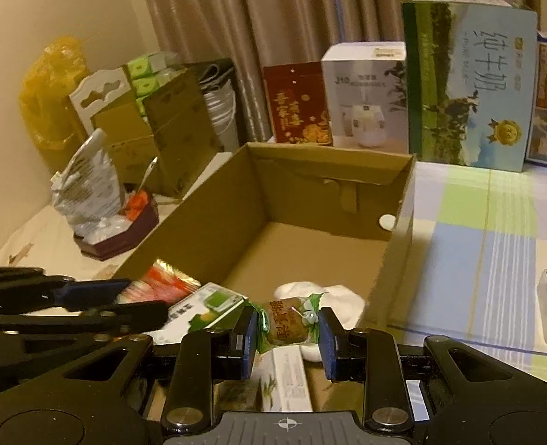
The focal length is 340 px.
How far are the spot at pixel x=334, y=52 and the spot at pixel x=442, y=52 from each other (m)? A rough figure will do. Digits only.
0.18
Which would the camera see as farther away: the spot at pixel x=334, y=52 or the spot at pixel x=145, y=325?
spot at pixel x=334, y=52
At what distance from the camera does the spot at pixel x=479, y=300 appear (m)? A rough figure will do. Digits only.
0.33
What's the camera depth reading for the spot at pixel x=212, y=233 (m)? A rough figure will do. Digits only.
0.41
